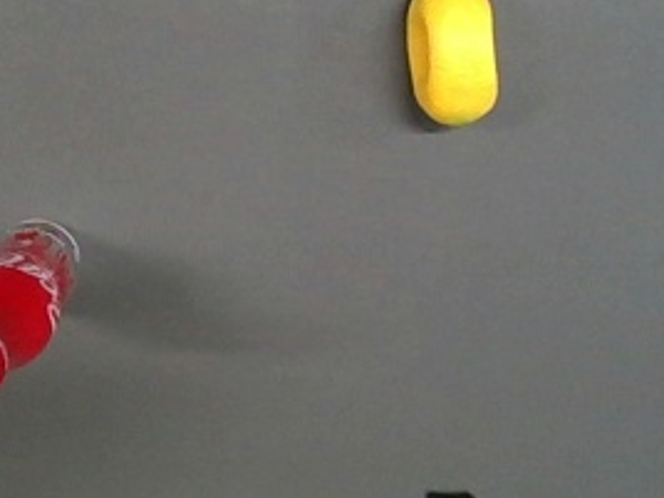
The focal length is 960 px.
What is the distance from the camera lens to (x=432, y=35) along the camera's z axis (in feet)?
1.712

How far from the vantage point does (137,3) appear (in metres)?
0.537

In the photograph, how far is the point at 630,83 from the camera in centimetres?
59.0

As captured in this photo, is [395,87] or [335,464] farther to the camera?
[335,464]

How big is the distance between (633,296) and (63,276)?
1.144ft

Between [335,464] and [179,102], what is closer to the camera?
[179,102]

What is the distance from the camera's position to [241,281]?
1.926 ft

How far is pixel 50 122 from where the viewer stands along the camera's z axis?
1.795 feet

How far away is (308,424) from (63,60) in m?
0.273

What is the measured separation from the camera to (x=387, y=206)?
588 millimetres

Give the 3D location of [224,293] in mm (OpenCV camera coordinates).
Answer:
(-67, 27, 587)

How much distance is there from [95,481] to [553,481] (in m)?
0.294

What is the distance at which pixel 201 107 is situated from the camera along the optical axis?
0.557m

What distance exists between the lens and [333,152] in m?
0.575

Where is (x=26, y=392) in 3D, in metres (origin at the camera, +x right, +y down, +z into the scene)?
(-0.192, 0.091, 0.586)

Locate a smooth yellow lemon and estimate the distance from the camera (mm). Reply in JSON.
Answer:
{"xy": [452, 48], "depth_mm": 519}

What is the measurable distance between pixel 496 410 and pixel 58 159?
315 millimetres

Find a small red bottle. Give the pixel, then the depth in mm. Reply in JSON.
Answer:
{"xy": [6, 313], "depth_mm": 426}

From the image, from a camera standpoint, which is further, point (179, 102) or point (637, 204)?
point (637, 204)
